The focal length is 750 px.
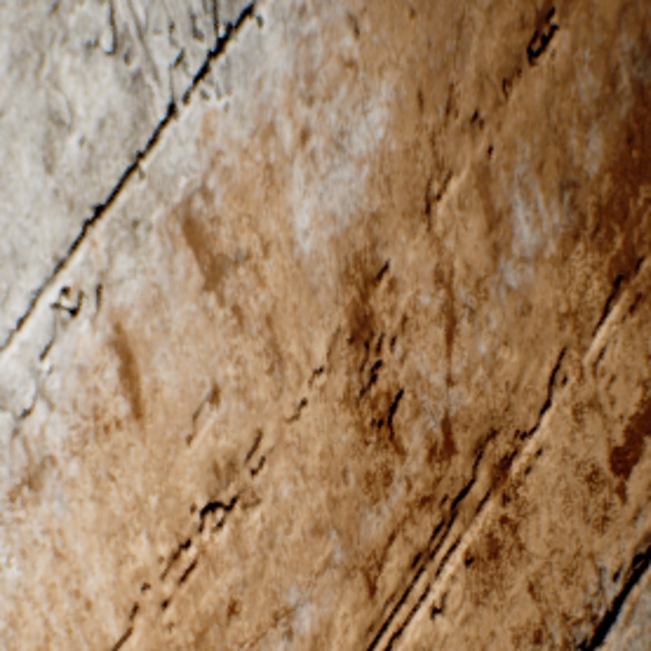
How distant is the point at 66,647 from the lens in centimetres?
74

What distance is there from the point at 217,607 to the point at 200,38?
1.96ft

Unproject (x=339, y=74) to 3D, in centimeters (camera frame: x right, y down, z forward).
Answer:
(2, -26, 87)

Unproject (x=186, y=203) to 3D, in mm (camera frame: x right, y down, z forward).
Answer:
(-143, -119, 810)

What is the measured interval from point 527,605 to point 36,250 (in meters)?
0.70

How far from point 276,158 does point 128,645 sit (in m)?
0.54

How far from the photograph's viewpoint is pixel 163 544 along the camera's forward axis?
0.78 metres

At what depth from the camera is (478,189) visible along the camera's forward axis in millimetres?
911

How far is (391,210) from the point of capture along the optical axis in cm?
88

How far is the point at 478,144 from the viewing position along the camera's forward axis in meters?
0.91

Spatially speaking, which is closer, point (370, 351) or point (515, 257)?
point (370, 351)

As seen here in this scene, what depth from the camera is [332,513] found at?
32.9 inches

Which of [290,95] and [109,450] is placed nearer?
[109,450]

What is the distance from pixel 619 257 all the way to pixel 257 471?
1.73ft

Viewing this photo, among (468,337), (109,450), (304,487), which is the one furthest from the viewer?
(468,337)

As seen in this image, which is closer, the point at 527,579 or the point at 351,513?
the point at 351,513

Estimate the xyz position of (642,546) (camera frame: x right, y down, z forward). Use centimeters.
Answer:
(42, 30, 96)

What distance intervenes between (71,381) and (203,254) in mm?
189

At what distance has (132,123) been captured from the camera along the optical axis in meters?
0.80

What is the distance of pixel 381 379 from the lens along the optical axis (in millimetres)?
862

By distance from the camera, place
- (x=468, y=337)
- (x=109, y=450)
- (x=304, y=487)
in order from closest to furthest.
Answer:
(x=109, y=450) → (x=304, y=487) → (x=468, y=337)

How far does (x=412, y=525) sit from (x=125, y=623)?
1.12 ft

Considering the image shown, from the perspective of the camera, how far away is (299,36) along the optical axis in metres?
0.86
